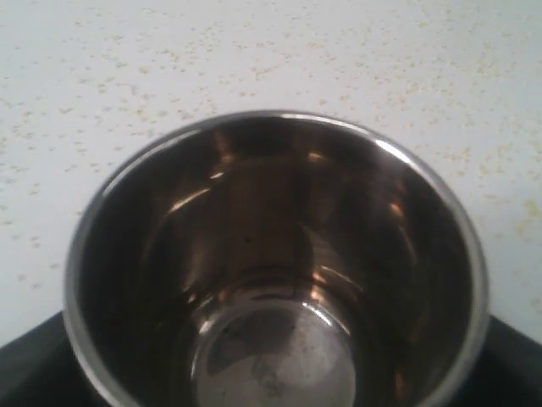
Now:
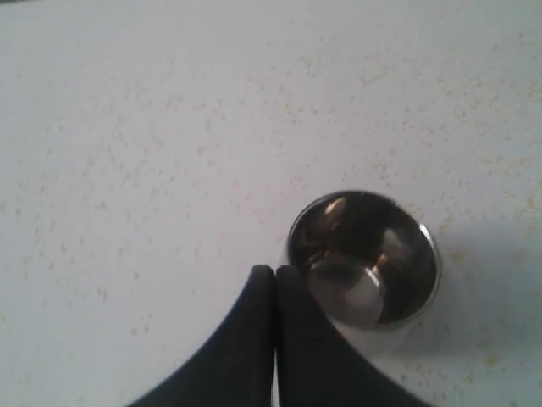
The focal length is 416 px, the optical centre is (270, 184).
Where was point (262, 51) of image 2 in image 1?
[106, 49]
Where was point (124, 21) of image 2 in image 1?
out of view
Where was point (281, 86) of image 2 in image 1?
[134, 88]
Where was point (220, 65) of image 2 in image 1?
[38, 70]
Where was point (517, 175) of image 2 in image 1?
[502, 174]
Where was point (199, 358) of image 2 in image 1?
on the gripper
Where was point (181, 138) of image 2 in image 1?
out of view
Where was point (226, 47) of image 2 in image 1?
[51, 47]
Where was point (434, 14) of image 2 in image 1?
[339, 0]
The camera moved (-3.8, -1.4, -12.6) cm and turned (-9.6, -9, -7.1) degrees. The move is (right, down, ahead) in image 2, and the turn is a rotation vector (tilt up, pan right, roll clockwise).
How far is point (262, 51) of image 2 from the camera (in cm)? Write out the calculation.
Match in image 1: (106, 49)
Lens distortion: small
Corrected for the turn = (106, 49) rotated by (9.6, 9, 7.1) degrees = (191, -41)
Shift in y = -41 - 51 = -92 px
Pixels from centre = -41 - 184 = -225 px
Depth = (focal length * move down - pixels from centre * move ahead) / shift = (416 * (-1.4) - (-225) * (-12.6)) / (-92) = (-582.4 - 2835) / (-92) = -3417.4 / (-92) = 37.1 cm
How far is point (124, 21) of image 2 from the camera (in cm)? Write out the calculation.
Match in image 1: out of view, so can't triangulate
Depth by eye: about 39.9 cm
